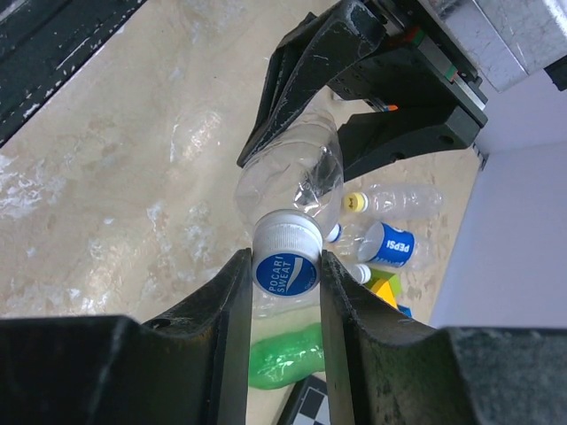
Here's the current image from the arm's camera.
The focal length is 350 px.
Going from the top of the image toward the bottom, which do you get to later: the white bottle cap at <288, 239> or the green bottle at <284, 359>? the green bottle
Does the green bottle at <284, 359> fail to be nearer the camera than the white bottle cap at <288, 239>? yes
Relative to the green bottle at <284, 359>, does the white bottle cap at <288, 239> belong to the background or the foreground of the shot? the foreground
